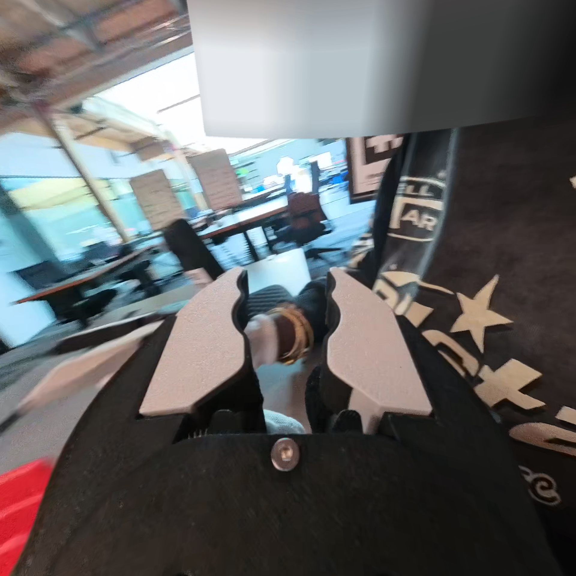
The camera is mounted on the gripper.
Q1. Is the spot at x=235, y=221 nearer to the camera than the spot at x=148, y=8, or the other way round?
A1. The spot at x=235, y=221.

Q2. Compared with the spot at x=160, y=265, is the spot at x=172, y=55 closer to the camera?
A2. Yes.

Q3. Looking at this photo, what's the depth of the spot at x=309, y=327? Round it.
A3. ~30 centimeters.

Q4. Is the spot at x=405, y=379 at less than 5.5 centimeters from the camera?
A4. No.

Q5. I want to know how far the spot at x=9, y=100 is from the camera. Round it.
A5. ~345 centimeters.

Q6. What's the spatial distance between the spot at x=235, y=221 and the spot at x=309, y=327? Round it.
A6. ~181 centimeters.

Q7. Measure how far the spot at x=172, y=55 and the spot at x=160, y=265 are from each other. Round it.
A7. ~319 centimeters.

